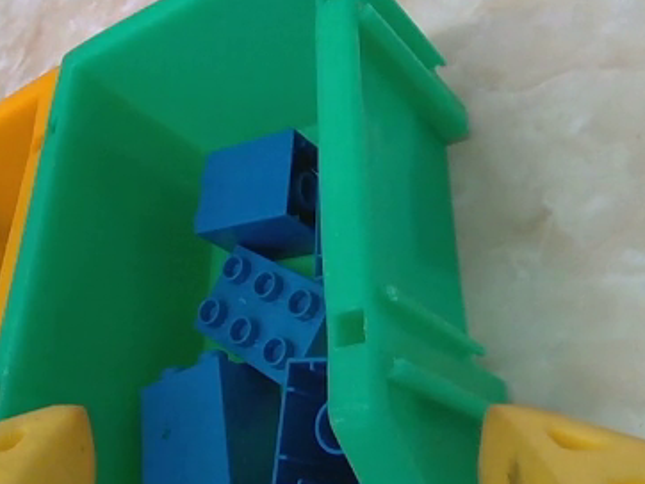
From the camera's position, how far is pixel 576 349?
7.41 inches

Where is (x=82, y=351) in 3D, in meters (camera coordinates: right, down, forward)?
(-0.073, 0.033, 0.212)

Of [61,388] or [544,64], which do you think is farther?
[544,64]

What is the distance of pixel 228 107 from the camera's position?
0.26 metres

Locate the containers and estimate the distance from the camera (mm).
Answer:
(143,152), 256 mm

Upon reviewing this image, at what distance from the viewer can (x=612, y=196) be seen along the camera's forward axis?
19.6 centimetres

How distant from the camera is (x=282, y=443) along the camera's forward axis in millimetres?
176

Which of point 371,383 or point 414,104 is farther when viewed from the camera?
point 414,104

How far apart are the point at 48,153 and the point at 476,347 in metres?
0.15

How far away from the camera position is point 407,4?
0.877ft

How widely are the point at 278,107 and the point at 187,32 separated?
0.05m

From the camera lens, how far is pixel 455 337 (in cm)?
16.2

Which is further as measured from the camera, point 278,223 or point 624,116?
point 278,223

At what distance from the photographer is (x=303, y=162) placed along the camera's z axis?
23.2 cm

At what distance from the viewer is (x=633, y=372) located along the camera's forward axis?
0.586 feet

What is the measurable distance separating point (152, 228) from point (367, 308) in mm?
135

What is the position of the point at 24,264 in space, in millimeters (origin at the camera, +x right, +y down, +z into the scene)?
(-90, 7, 207)

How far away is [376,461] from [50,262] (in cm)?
12.5

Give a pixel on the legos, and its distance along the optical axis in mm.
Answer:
(257, 189), 229 mm
